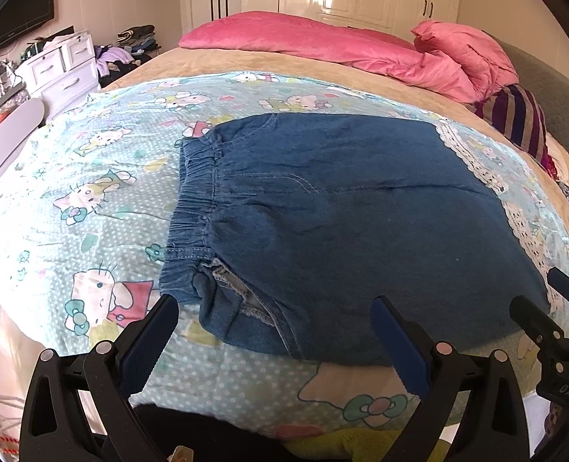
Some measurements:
Are the camera and the cartoon-print sheet @ (84, 194) more than 10 centimeters apart? Return JSON. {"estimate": true}
Give the 3D distance separating the point at (314, 211) and the cartoon-print sheet @ (84, 194). I need it in cm. Return JSON. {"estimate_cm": 28.5}
What's the z-distance of the point at (239, 322) from the camera? I need it in cm. Return JSON. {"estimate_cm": 14.3}
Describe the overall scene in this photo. A dark blue garment with a lace-like trim is spread out on a bed covered with a pale cartoon-print sheet. A pink blanket lies along the far side of the bed, with a white drawer unit off to the left. Black gripper fingers reach in from the bottom and right edges.
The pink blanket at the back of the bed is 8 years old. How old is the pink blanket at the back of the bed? 8 years old
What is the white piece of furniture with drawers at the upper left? A small drawer unit
Order the point at (314, 211) and the point at (397, 275) by distance to the camera: which is closest? Return JSON. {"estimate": "point at (397, 275)"}
